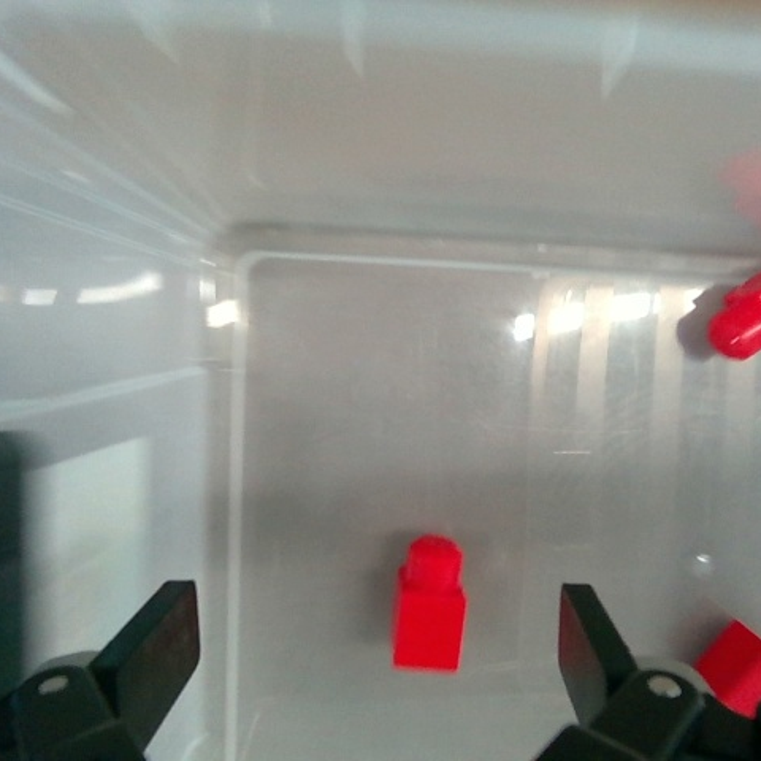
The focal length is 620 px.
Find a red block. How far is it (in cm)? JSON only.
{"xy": [428, 603], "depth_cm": 27.3}
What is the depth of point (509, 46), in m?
0.135
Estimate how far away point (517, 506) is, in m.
0.309
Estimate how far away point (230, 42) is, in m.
0.136
